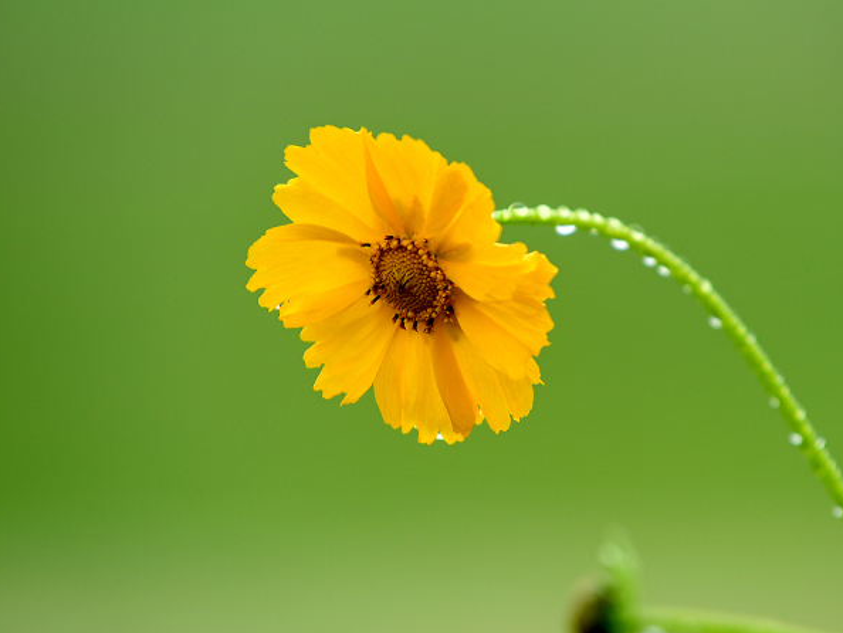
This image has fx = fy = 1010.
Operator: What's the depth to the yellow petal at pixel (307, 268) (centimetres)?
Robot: I'd say 13.1 centimetres.
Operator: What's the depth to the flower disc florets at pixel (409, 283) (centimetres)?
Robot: I'd say 12.7 centimetres.
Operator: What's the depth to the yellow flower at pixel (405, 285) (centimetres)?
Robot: I'd say 12.8 centimetres.
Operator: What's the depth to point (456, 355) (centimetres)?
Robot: I'd say 13.2 centimetres.
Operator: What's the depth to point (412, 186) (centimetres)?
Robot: I'd say 12.1 centimetres.
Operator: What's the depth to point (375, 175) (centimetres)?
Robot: I'd say 12.1 centimetres.
